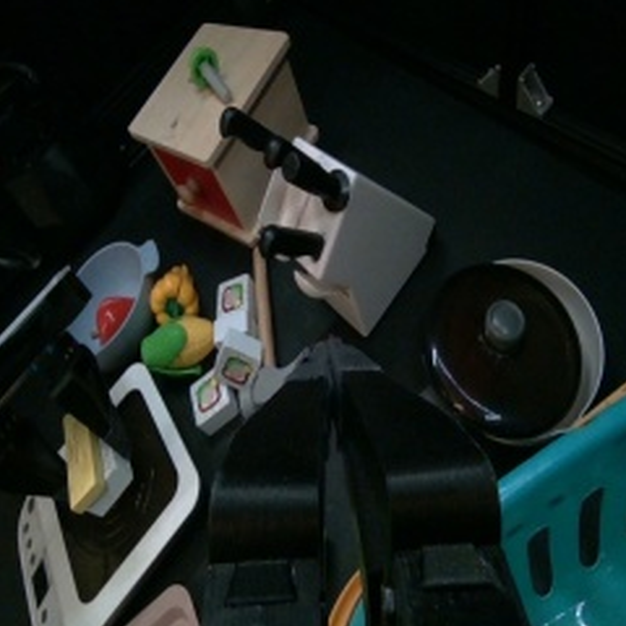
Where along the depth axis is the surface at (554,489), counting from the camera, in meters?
~0.20 m.
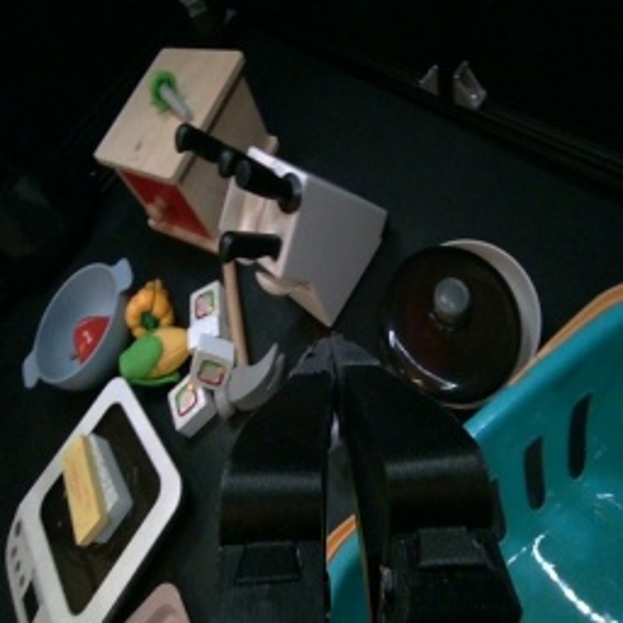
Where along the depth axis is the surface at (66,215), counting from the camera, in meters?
~0.63 m.
